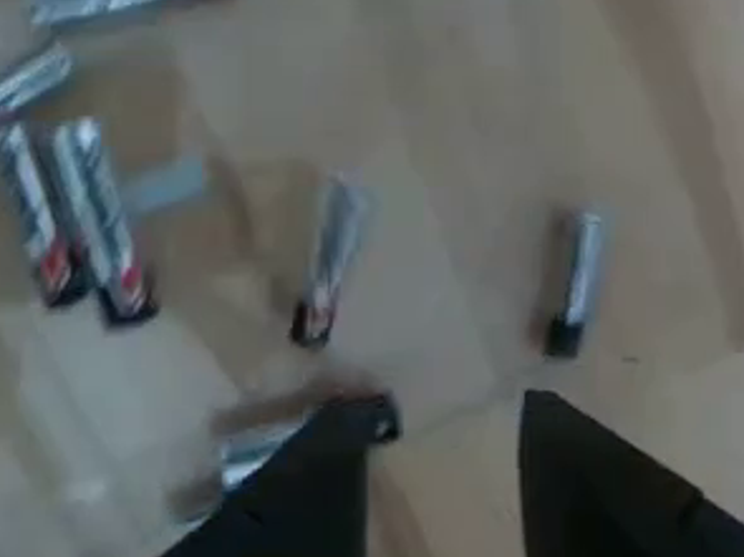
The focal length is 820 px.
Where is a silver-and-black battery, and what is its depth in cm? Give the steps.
Pixel: (94, 200)
Edge pixels: (67, 123), (136, 323)
Apparent size = √((136 - 67)² + (323 - 123)²) = 212 px
Real size ≈ 5.2 cm
Distance from the camera = focal length · real size / apparent size = 820 · 5.2 / 212 = 20.1 cm
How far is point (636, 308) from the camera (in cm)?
25.1
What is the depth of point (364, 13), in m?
0.210
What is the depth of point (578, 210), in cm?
23.9
